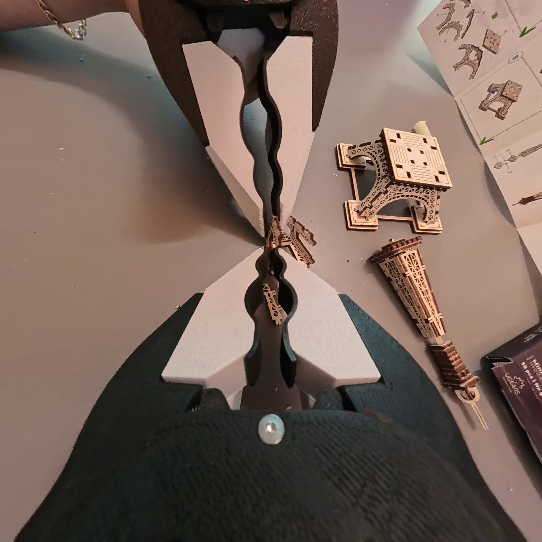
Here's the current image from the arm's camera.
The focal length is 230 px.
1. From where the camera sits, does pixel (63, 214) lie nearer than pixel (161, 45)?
no
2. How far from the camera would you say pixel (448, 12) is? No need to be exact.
0.24 metres
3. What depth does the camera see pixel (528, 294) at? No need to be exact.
0.19 metres
